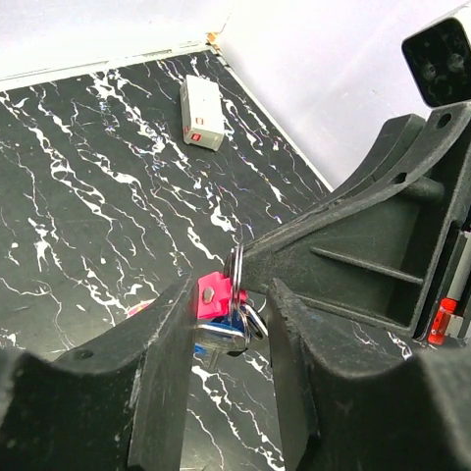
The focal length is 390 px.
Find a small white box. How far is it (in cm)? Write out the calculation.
Position in the image: (201, 112)
Opposite edges: (181, 114), (222, 111)
Apparent size = √((222 − 181)² + (114 − 111)²) = 41 px
Real size ≈ 6.2 cm
Distance = focal length × real size ÷ apparent size = 390 × 6.2 ÷ 41 = 59.0 cm
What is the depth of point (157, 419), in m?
0.07
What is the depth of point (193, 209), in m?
0.53
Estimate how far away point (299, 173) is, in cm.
67.1
